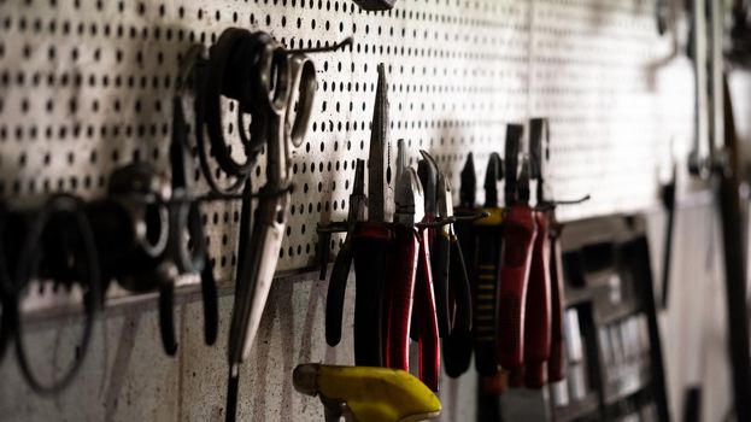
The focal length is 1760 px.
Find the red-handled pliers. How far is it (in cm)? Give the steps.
Pixel: (539, 270)
Edge pixels: (537, 386), (539, 118)
Apparent span = √((539 - 537)² + (386 - 118)²) = 268 px
Real span ≈ 23.1 cm
Distance from the camera = focal length × real span / apparent span = 1760 × 23.1 / 268 = 151.7 cm
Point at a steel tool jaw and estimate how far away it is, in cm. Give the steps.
Pixel: (379, 157)
Edge pixels: (379, 221), (381, 63)
Apparent span = √((381 - 379)² + (221 - 63)²) = 158 px
Real span ≈ 12.1 cm
Distance from the camera = focal length × real span / apparent span = 1760 × 12.1 / 158 = 134.8 cm
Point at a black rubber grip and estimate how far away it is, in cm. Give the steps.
Pixel: (487, 300)
Edge pixels: (485, 374), (488, 227)
Apparent span = √((488 - 485)² + (374 - 227)²) = 147 px
Real span ≈ 12.4 cm
Distance from the camera = focal length × real span / apparent span = 1760 × 12.4 / 147 = 148.5 cm
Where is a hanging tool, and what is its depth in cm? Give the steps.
Pixel: (186, 227)
Edge pixels: (176, 350), (186, 56)
Apparent span = √((186 - 176)² + (350 - 56)²) = 294 px
Real span ≈ 19.5 cm
Distance from the camera = focal length × real span / apparent span = 1760 × 19.5 / 294 = 116.7 cm
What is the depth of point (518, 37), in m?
1.70
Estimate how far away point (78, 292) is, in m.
1.15
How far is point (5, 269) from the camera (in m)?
1.05
